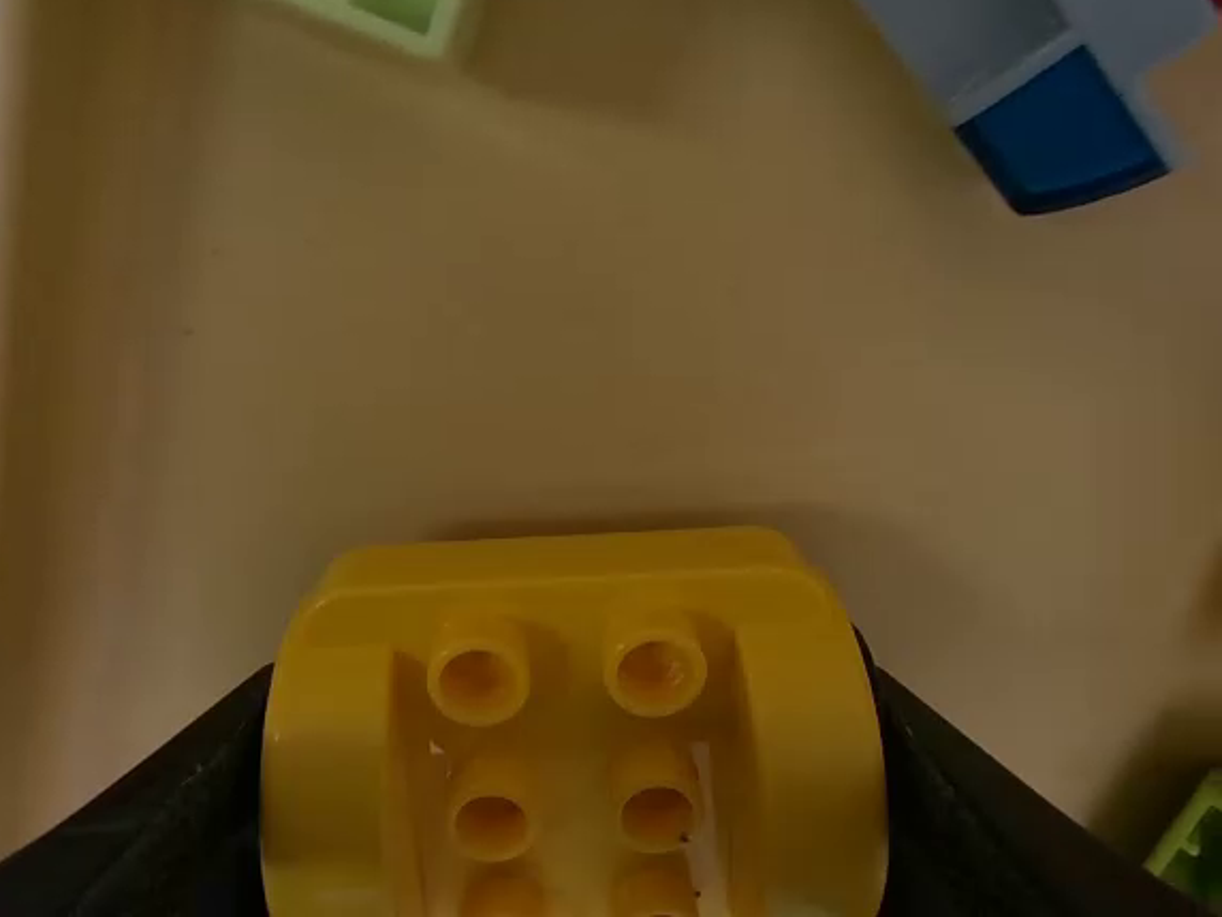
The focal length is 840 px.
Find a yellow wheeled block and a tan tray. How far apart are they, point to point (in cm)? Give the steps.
Yellow wheeled block: pixel (577, 725), depth ≈ 7.8 cm
Tan tray: pixel (669, 263), depth ≈ 9.0 cm
Gap across the image ≈ 4.6 cm
Depth gap = 9.0 - 7.8 = 1.2 cm
Distance = √(gap across the image² + depth gap²) = √(4.6² + 1.2²) = 4.8 cm
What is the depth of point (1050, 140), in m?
0.074
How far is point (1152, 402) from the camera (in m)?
0.097
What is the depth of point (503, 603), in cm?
7.7
